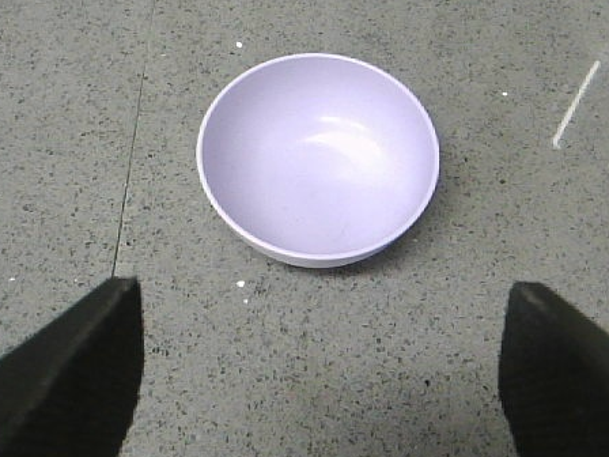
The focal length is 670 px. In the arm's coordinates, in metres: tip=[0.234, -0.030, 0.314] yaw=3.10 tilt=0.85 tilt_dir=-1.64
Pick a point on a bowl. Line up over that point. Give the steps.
Bowl: pixel (318, 147)
Spot straight below the gripper: (297, 452)
Error right in the picture ≈ 0.008 m
Error up in the picture ≈ 0.173 m
Picture right, in the arm's axes = (cos(yaw), sin(yaw)) = (cos(3.10), sin(3.10)) = (-0.999, 0.042)
Picture up, in the arm's axes = (-sin(yaw), cos(yaw)) = (-0.042, -0.999)
Move = error right × picture right + error up × picture up = 0.008 × (-0.999, 0.042) + 0.173 × (-0.042, -0.999) = (-0.015, -0.172) m
Target = tip + move = (0.234, -0.030) + (-0.015, -0.172) = (0.219, -0.202) m
Distance to move = √((-0.015)² + (-0.172)²) = 0.173 m
Lined up before moving (within 0.02 m)? 0.173 ≥ 0.02, so no
